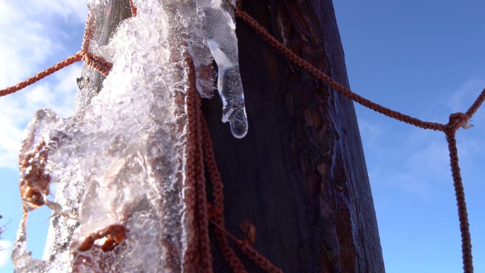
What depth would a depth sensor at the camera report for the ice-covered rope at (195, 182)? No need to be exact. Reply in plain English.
The ice-covered rope at (195, 182) sits about 0.30 m away.
